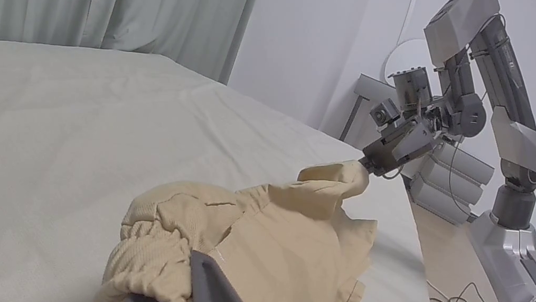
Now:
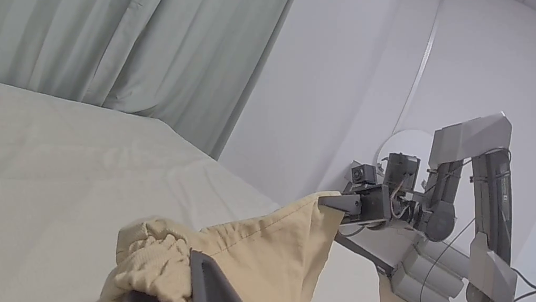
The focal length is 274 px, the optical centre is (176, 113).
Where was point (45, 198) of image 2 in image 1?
[57, 121]
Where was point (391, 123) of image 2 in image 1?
[394, 34]
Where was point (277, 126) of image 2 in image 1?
[280, 48]
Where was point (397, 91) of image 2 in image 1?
[397, 2]
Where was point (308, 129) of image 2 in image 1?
[311, 47]
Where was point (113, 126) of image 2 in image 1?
[115, 62]
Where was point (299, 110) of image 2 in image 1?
[300, 29]
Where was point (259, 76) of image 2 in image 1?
[255, 0]
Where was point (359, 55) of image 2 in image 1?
out of view
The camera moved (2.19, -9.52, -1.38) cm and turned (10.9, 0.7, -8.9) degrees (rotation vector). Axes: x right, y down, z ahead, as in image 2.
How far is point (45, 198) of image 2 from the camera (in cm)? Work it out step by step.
Match in image 1: (57, 121)
Lens distortion: too large to triangulate
Depth by eye ≈ 50.1 cm
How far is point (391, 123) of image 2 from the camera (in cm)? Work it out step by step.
Match in image 1: (394, 34)
Lens distortion: too large to triangulate
Depth by eye ≈ 209.8 cm
